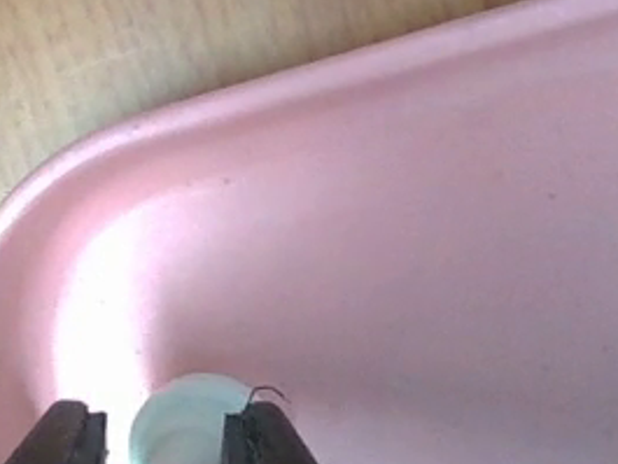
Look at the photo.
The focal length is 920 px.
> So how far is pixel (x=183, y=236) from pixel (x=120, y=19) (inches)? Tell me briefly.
About 1.0 in.
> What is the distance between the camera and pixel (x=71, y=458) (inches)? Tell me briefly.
It's roughly 3.0 in from the lens.
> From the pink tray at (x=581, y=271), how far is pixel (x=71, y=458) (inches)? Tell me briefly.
Looks like 2.2 in.
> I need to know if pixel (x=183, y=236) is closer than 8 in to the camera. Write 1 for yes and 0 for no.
1
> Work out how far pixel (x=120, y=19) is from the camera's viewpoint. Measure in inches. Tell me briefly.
Around 4.0 in.
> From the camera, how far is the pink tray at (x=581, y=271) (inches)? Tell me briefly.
About 4.0 in.
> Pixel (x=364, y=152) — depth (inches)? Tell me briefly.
Close to 3.9 in.
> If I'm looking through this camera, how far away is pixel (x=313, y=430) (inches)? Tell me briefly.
The depth is 4.3 in.
